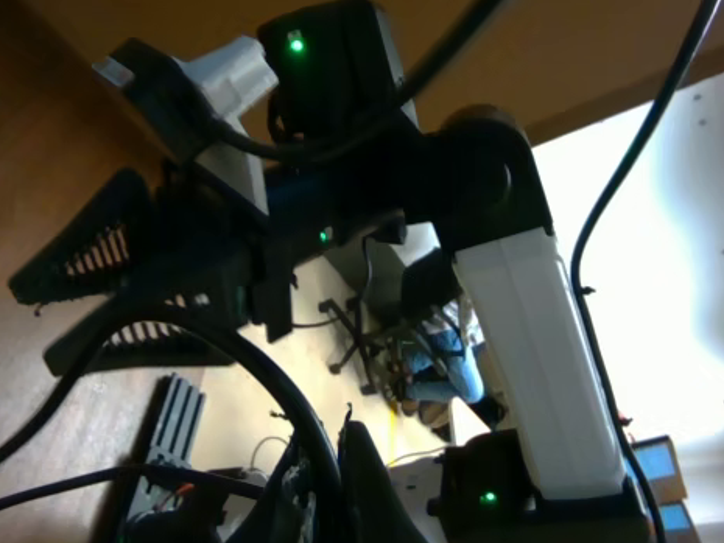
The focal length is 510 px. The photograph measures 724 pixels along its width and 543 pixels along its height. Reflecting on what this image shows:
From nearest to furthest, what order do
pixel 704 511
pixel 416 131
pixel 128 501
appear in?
pixel 416 131 < pixel 128 501 < pixel 704 511

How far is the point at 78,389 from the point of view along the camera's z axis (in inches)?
21.04

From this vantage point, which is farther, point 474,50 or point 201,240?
point 474,50

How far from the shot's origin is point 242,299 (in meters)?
0.22

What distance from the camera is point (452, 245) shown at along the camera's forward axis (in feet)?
0.89

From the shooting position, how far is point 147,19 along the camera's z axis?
2.179 feet

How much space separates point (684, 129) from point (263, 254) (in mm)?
2641

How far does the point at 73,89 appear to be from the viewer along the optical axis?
26.65 inches

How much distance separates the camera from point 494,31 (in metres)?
0.64

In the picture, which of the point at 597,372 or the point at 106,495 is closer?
the point at 597,372

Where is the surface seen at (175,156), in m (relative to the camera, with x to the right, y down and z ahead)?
(-0.076, -0.047, 0.201)

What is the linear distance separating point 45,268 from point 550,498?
0.32 metres

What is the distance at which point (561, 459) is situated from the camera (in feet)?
1.03

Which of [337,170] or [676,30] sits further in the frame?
[676,30]

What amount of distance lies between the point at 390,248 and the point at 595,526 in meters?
2.75

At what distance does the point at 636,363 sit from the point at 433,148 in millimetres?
3543

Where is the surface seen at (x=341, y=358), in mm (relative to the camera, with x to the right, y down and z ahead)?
(-116, 483, 2809)

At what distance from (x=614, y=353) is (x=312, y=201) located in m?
3.47

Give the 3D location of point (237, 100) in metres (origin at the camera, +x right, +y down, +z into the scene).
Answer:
(-0.050, -0.069, 0.201)

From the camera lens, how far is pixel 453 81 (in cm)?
69.1

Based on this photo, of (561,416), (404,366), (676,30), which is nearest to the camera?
(561,416)

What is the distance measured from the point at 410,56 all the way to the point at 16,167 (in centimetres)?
50.1

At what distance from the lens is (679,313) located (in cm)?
298.7
